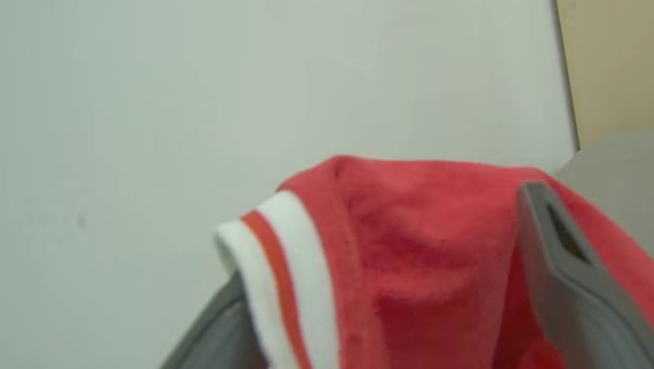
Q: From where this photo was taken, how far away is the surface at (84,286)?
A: 510 mm or so.
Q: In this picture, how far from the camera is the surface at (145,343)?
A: It's about 547 mm away.
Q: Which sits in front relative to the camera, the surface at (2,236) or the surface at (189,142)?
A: The surface at (2,236) is closer to the camera.
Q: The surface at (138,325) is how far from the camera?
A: Roughly 544 mm.
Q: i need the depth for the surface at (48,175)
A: Approximately 493 mm.
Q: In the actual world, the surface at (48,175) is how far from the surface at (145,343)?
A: My estimate is 189 mm.
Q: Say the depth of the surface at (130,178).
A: Depth: 543 mm.
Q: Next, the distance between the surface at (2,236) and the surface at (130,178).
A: The distance is about 117 mm.
